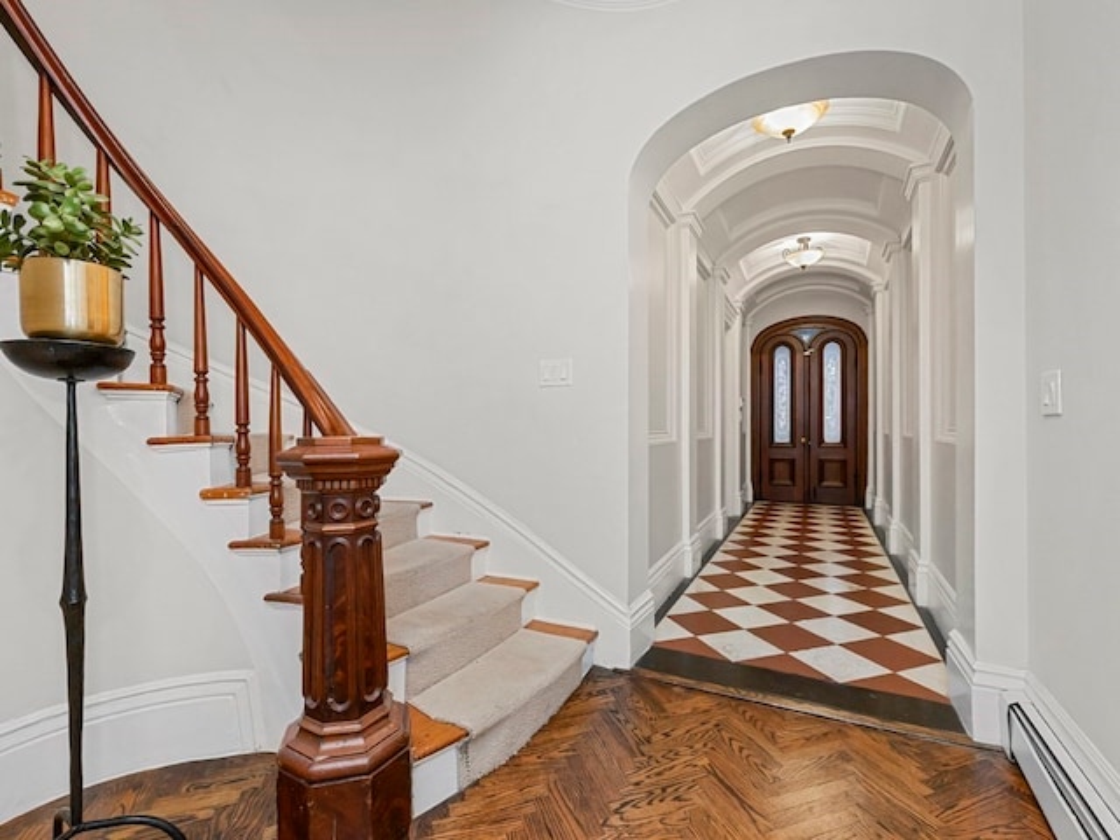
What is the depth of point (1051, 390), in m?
1.57
